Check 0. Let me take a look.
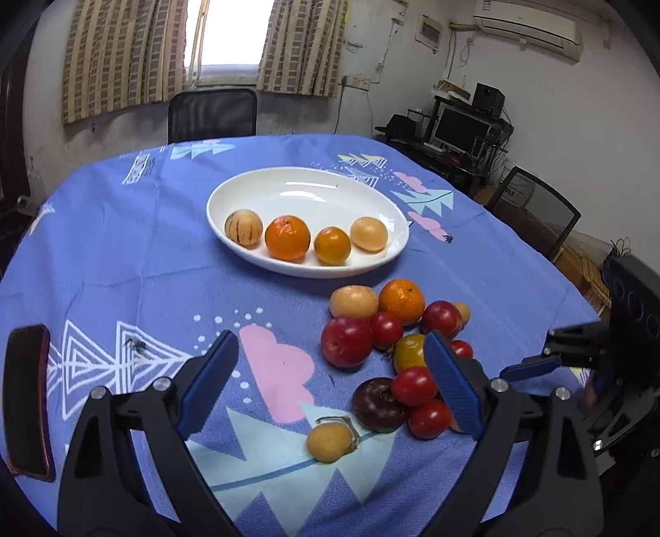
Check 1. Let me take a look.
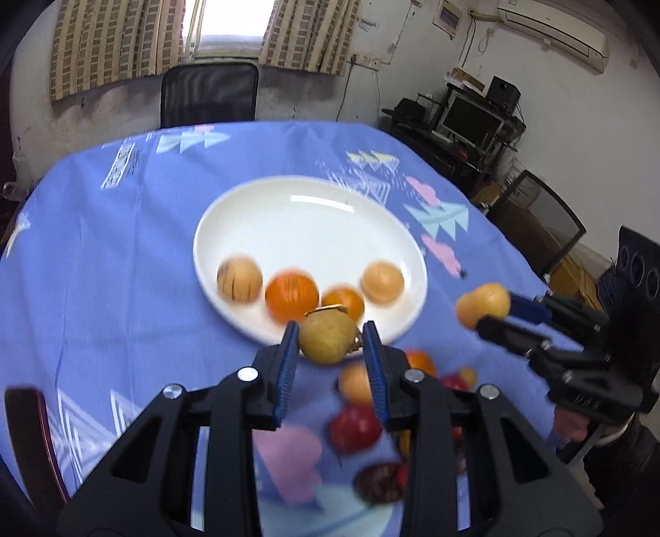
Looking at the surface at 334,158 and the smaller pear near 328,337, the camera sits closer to the smaller pear near 328,337.
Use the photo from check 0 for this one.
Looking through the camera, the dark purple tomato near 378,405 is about 145 millimeters away.
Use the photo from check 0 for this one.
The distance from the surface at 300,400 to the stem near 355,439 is 47 millimeters.
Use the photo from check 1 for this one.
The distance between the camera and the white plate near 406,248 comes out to 311 millimeters.
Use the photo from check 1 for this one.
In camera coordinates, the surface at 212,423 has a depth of 53 millimeters.
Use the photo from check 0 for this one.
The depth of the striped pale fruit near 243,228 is 243 millimeters.
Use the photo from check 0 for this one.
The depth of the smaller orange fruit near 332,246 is 246 millimeters.
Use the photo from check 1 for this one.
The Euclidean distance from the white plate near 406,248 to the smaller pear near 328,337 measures 231 millimeters.
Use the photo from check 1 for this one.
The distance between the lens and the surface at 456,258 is 367 millimeters.
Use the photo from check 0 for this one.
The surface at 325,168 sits 511 millimeters from the camera.
